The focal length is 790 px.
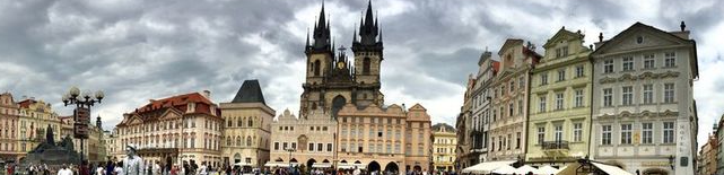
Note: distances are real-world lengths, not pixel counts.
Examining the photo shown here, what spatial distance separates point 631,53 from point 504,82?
1355 cm

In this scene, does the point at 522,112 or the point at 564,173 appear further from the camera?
the point at 522,112

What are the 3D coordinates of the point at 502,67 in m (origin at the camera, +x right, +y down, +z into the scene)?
(10.76, -1.56, 62.20)

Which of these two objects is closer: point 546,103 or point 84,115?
point 84,115

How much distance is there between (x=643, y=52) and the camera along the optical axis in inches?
1867

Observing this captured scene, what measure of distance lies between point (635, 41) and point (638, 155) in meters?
6.71

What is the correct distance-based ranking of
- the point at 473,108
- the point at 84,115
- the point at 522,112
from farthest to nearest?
the point at 473,108 → the point at 522,112 → the point at 84,115

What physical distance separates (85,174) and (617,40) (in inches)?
1370

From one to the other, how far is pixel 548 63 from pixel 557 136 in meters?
4.94

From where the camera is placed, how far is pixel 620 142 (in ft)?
158

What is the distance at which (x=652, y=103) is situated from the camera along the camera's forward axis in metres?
46.9

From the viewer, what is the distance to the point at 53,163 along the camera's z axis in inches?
2349

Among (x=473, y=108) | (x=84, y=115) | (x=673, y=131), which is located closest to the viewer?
(x=84, y=115)

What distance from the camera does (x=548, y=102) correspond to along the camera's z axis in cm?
5339

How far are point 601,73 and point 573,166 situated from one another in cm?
1449

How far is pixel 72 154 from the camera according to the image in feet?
209

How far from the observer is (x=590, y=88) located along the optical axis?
49.8 metres

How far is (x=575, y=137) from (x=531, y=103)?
5.12 metres

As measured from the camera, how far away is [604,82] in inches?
1936

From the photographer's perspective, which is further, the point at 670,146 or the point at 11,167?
the point at 11,167

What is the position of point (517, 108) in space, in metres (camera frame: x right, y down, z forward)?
(10.90, 1.52, 56.60)

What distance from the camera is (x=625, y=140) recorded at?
158 feet

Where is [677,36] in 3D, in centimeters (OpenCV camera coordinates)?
(1783, -287, 4648)
